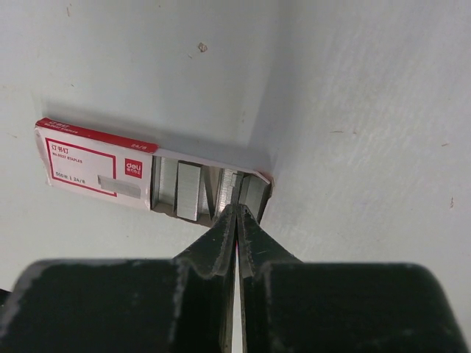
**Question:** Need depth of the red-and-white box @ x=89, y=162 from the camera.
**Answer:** 15.4 cm

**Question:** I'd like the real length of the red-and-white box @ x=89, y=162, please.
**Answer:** 6.5 cm

